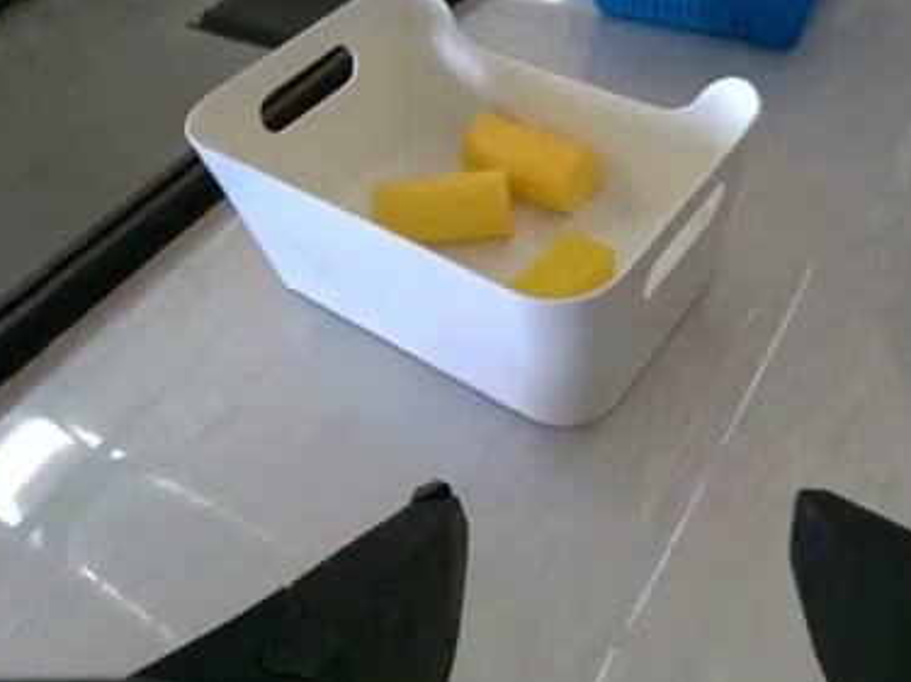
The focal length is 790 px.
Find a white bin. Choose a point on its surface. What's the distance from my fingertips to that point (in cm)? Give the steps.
Where the fingertips would meet: at (634, 521), depth ≈ 11.0 cm
White bin: at (397, 294), depth ≈ 30.0 cm
Ahead = object depth - fingertip depth = 30.0 - 11.0 = 19.0 cm
Right of the fingertips ≈ -7.3 cm
Down from the fingertips ≈ -5.3 cm
Distance = sqrt(ahead^2 + right^2 + down^2) = sqrt(19.0^2 + (-7.3)^2 + (-5.3)^2) = 21.0 cm
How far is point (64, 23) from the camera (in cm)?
215.1
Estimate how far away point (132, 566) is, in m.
0.286
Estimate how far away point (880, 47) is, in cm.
46.6
